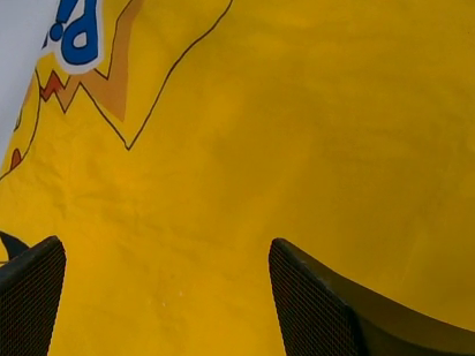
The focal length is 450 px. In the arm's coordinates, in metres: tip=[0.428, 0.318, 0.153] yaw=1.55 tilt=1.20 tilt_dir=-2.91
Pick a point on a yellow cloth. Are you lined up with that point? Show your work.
Yellow cloth: pixel (321, 85)
Where the gripper would land, going straight down: (288, 275)
Error right in the picture ~ 0.027 m
Error up in the picture ~ 0.107 m
Picture right, in the arm's axes = (cos(yaw), sin(yaw)) = (cos(1.55), sin(1.55)) = (0.021, 1.000)
Picture up, in the arm's axes = (-sin(yaw), cos(yaw)) = (-1.000, 0.021)
Move = error right * picture right + error up * picture up = 0.027 * (0.021, 1.000) + 0.107 * (-1.000, 0.021) = (-0.106, 0.029) m
Goal = tip + move = (0.428, 0.318) + (-0.106, 0.029) = (0.322, 0.347) m
Length of the move = sqrt((-0.106)**2 + 0.029**2) = 0.110 m
Lined up (within 0.02 m)? 0.110 >= 0.02, so no
